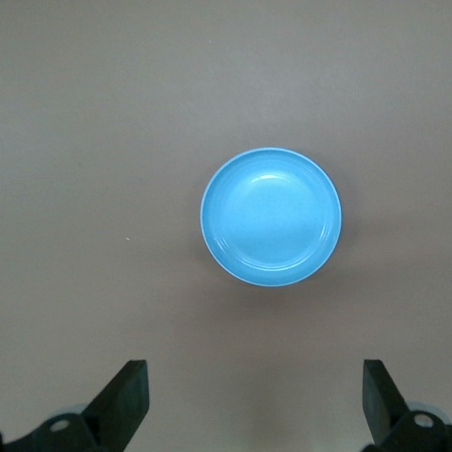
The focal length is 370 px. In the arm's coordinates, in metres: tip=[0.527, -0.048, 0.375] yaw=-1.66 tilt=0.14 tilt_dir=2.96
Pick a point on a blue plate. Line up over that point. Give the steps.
Blue plate: at (271, 211)
Where the gripper would land: (275, 215)
Error right in the image ≈ -0.006 m
Error up in the image ≈ 0.007 m
Image right, in the arm's axes = (cos(yaw), sin(yaw)) = (cos(-1.66), sin(-1.66)) = (-0.089, -0.996)
Image up, in the arm's axes = (-sin(yaw), cos(yaw)) = (0.996, -0.089)
Move = error right · image right + error up · image up = -0.006 · (-0.089, -0.996) + 0.007 · (0.996, -0.089) = (0.008, 0.005) m
Goal = tip + move = (0.527, -0.048) + (0.008, 0.005) = (0.535, -0.043) m
Distance to move = √(0.008² + 0.005²) = 0.009 m
Already lined up (within 0.02 m)? 0.009 < 0.02, so yes
